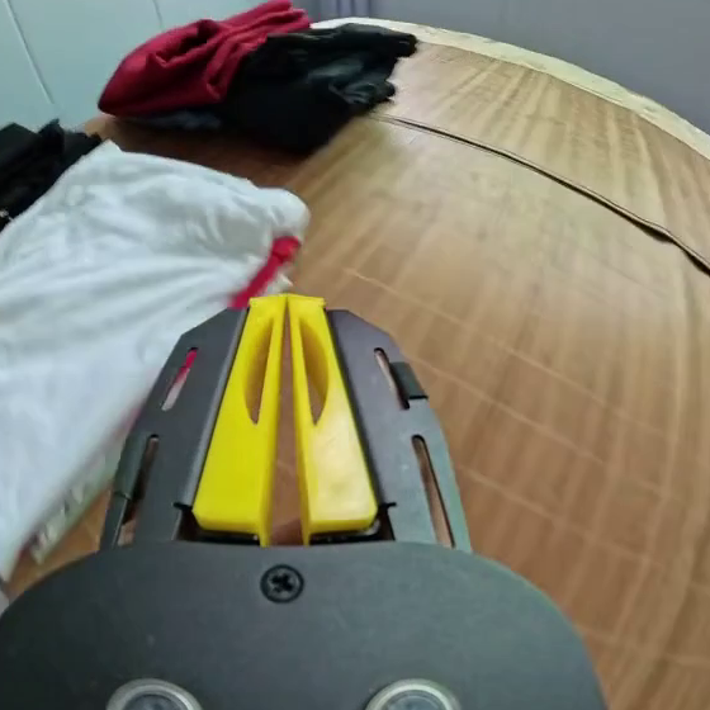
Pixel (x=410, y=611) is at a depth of 0.05 m.
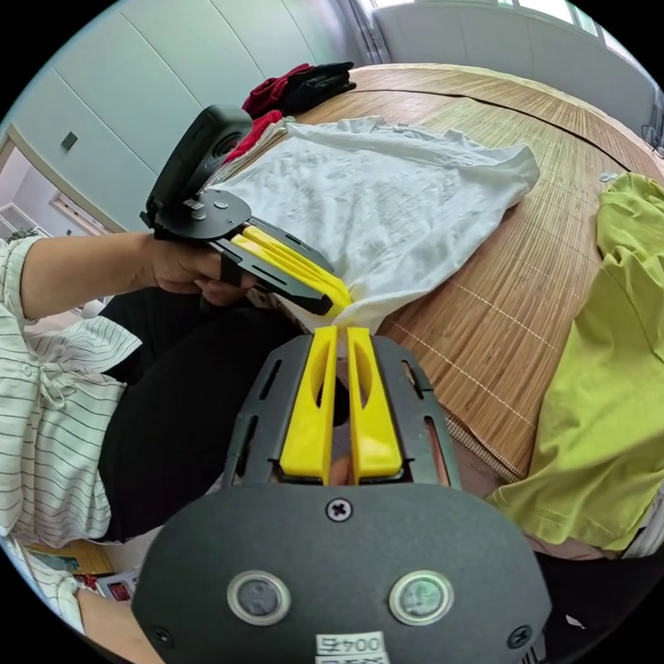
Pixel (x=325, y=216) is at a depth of 0.38 m.
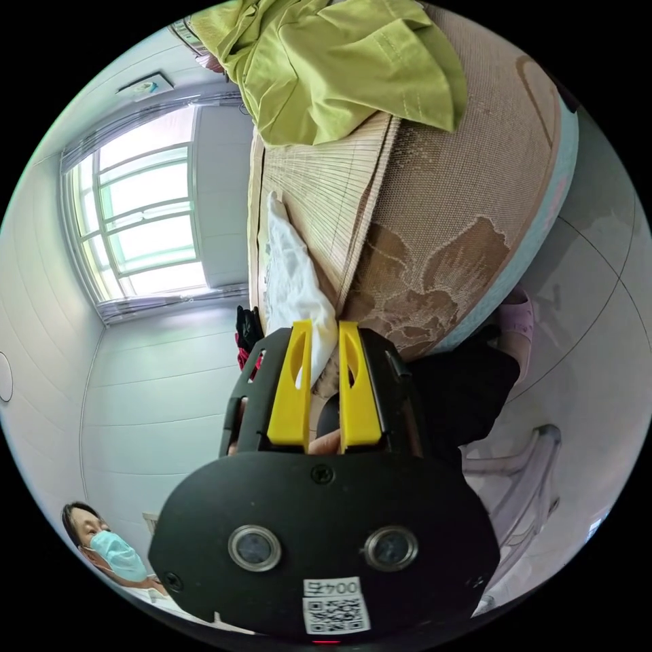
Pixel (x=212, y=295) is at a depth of 2.95 m.
